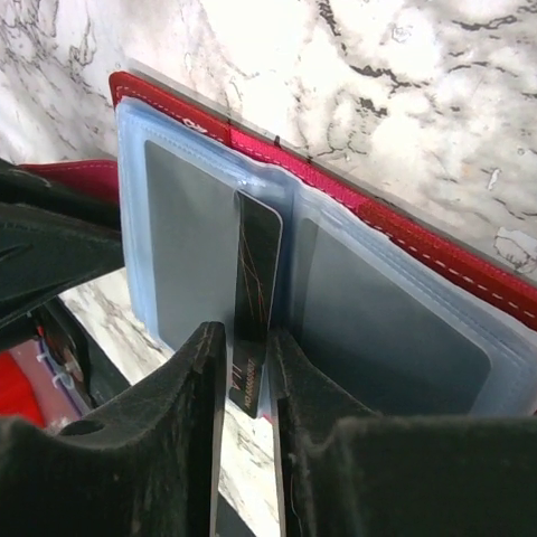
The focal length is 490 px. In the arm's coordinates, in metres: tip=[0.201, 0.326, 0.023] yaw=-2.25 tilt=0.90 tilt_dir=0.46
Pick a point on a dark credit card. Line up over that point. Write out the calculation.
Dark credit card: pixel (254, 280)
Spot straight below the gripper: (246, 333)
Error right in the image ~ 0.006 m
Error up in the image ~ 0.023 m
Image right, in the arm's axes = (cos(yaw), sin(yaw)) = (cos(-2.25), sin(-2.25)) = (-0.628, -0.778)
Image up, in the arm's axes = (-sin(yaw), cos(yaw)) = (0.778, -0.628)
Move = error right * image right + error up * image up = 0.006 * (-0.628, -0.778) + 0.023 * (0.778, -0.628) = (0.014, -0.019) m
New position = tip + move = (0.201, 0.326) + (0.014, -0.019) = (0.215, 0.307) m
Length of the move = sqrt(0.014**2 + (-0.019)**2) = 0.024 m
Lined up to begin with (within 0.02 m)? 0.024 >= 0.02, so no
